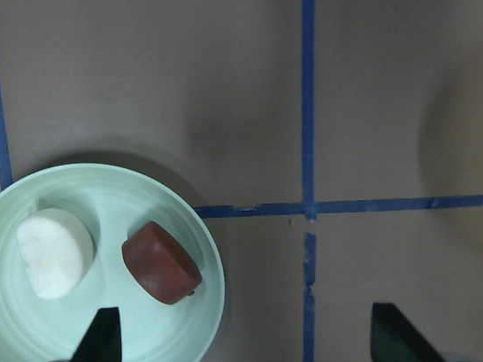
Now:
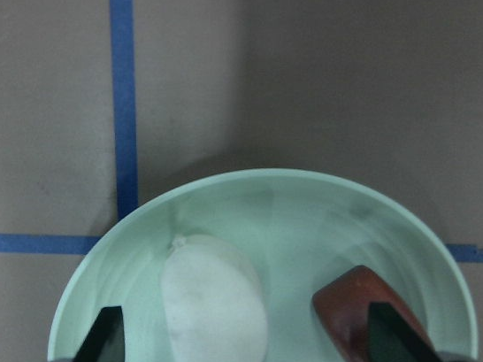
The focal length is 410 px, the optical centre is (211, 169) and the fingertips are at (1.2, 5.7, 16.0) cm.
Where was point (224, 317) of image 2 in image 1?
[53, 251]
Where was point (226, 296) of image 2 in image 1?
[53, 238]
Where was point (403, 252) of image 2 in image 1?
[177, 211]
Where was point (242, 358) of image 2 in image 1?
[66, 275]
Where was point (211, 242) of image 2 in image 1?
[53, 210]
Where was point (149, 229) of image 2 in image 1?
[18, 206]
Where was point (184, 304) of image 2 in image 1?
[29, 245]
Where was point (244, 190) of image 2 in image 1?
[71, 178]
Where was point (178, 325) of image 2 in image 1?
[27, 258]
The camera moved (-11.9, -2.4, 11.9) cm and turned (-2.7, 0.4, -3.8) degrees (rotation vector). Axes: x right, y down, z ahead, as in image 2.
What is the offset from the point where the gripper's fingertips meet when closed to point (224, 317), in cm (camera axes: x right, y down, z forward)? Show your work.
Same point in image 1: (53, 251)
Lens distortion: small
Without the rotation = (53, 251) rotated by (2.7, -0.4, 3.8) degrees = (46, 221)
Disparity in x = 46 - 224 = -178 px
Pixels from centre = 46 - 211 = -165 px
Depth = (focal length * move right - pixels from centre * move ahead) / disparity = (410 * (-11.9) - (-165) * 11.9) / (-178) = (-4879 - (-1963.5)) / (-178) = -2915.5 / (-178) = 16.4 cm
Right of the camera = (x - centre x) * depth / focal length = (224 - 211) * 16.4 / 410 = 0.5 cm
Down from the camera = (y - centre y) * depth / focal length = (317 - 169) * 16.4 / 410 = 5.9 cm
From the fingertips = (right, down, depth) - fingertips = (0.5, 5.9, 16.4) - (1.2, 5.7, 16.0) = (-0.7, 0.2, 0.4) cm
If I closed now, would that point be between the fingertips? yes
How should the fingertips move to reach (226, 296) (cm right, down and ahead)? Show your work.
Same point in image 1: (53, 238)
Lens distortion: small
Without the rotation = (53, 238) rotated by (2.7, -0.4, 3.8) degrees = (47, 208)
Disparity in x = 47 - 226 = -179 px
Pixels from centre = 47 - 211 = -164 px
Depth = (focal length * move right - pixels from centre * move ahead) / disparity = (410 * (-11.9) - (-164) * 11.9) / (-179) = (-4879 - (-1951.6)) / (-179) = -2927.4 / (-179) = 16.4 cm
Right of the camera = (x - centre x) * depth / focal length = (226 - 211) * 16.4 / 410 = 0.6 cm
Down from the camera = (y - centre y) * depth / focal length = (296 - 169) * 16.4 / 410 = 5.1 cm
From the fingertips = (right, down, depth) - fingertips = (0.6, 5.1, 16.4) - (1.2, 5.7, 16.0) = (-0.6, -0.6, 0.4) cm
If I closed now, would that point be between the fingertips? yes
